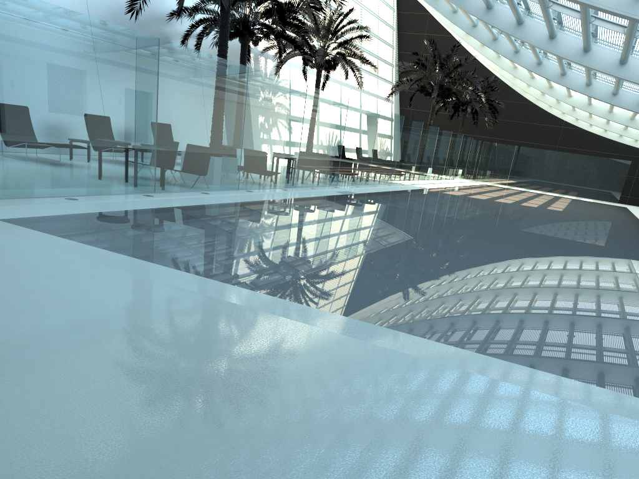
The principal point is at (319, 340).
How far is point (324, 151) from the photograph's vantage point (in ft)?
53.4

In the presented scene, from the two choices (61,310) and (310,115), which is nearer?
(61,310)

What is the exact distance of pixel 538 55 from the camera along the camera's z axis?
1861 centimetres

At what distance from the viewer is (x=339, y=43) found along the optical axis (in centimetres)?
2272

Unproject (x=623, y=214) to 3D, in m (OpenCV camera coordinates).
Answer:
(14.55, -6.05, 26.02)

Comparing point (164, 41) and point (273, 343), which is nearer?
point (273, 343)

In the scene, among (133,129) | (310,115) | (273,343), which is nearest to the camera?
(273,343)

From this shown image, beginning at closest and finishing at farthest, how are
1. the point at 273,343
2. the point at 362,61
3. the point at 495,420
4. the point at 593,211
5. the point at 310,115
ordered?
the point at 495,420 < the point at 273,343 < the point at 310,115 < the point at 362,61 < the point at 593,211

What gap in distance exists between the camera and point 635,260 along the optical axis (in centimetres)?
1117

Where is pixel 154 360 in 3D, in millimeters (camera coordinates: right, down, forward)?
(-1030, 126, 3394)

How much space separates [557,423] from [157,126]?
9.15 meters

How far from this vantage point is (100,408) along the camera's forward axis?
2775 millimetres

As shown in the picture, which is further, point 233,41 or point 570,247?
point 233,41

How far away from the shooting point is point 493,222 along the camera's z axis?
14.4 metres

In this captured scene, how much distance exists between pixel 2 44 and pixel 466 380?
7446 millimetres

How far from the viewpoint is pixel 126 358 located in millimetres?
3363

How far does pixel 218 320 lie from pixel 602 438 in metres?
2.76

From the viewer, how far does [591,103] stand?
79.9 feet

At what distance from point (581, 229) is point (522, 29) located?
18.8ft

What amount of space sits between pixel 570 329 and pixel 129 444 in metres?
4.66

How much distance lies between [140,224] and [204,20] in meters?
14.4

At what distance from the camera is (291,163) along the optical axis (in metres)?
14.7

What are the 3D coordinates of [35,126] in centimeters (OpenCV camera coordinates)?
(-411, -310, 786)
